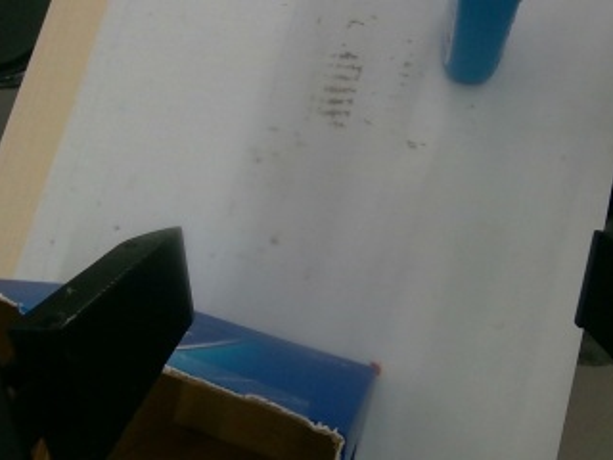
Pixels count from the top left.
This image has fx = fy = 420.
### What's the as-the-crow-flies distance from pixel 410,416 to pixel 311,204, in inches? No need to be exact. Write numbers in words.
eight inches

### Depth to pixel 213,441, please. [inches] No need to be exact. Write numbers in words.
fourteen inches

### Find the distance between pixel 311,204 and the camera. [inches] No need to be exact. Write numbers in words.
fourteen inches

### Range to pixel 205,148, in inches? No need to be exact. Write numbers in words.
sixteen inches

